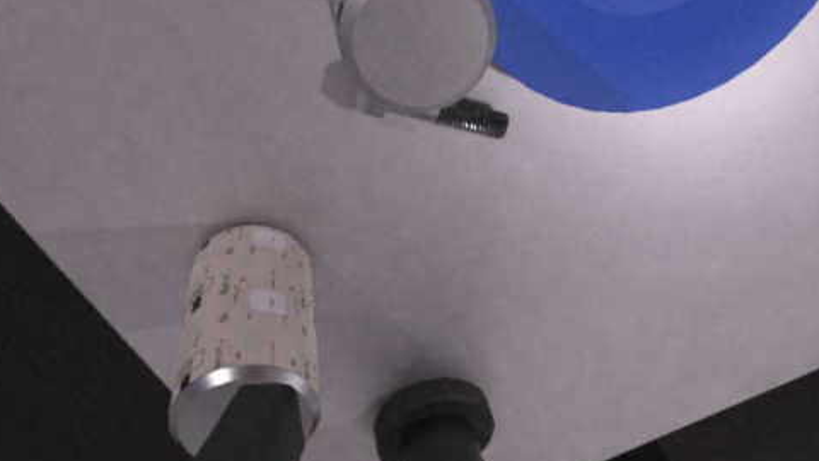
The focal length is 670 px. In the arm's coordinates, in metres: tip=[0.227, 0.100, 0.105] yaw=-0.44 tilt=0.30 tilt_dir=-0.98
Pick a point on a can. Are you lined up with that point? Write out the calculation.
Can: at (405, 11)
Where the gripper would land: (409, 54)
Error right in the picture ≈ 0.000 m
Error up in the picture ≈ 0.014 m
Picture right, in the arm's axes = (cos(yaw), sin(yaw)) = (cos(-0.44), sin(-0.44)) = (0.905, -0.426)
Picture up, in the arm's axes = (-sin(yaw), cos(yaw)) = (0.426, 0.905)
Move = error right × picture right + error up × picture up = 0.000 × (0.905, -0.426) + 0.014 × (0.426, 0.905) = (0.006, 0.013) m
Goal = tip + move = (0.227, 0.100) + (0.006, 0.013) = (0.233, 0.113) m
Distance to move = √(0.006² + 0.013²) = 0.014 m
Lined up (within 0.02 m)? 0.014 < 0.02, so yes
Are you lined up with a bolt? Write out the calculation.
Bolt: at (449, 116)
Where the gripper would land: (409, 54)
Error right in the picture ≈ 0.036 m
Error up in the picture ≈ -0.078 m
Picture right, in the arm's axes = (cos(yaw), sin(yaw)) = (cos(-0.44), sin(-0.44)) = (0.905, -0.426)
Picture up, in the arm's axes = (-sin(yaw), cos(yaw)) = (0.426, 0.905)
Move = error right × picture right + error up × picture up = 0.036 × (0.905, -0.426) + (-0.078) × (0.426, 0.905) = (-0.001, -0.086) m
Goal = tip + move = (0.227, 0.100) + (-0.001, -0.086) = (0.226, 0.014) m
Distance to move = √((-0.001)² + (-0.086)²) = 0.086 m
Lined up (within 0.02 m)? 0.086 ≥ 0.02, so no
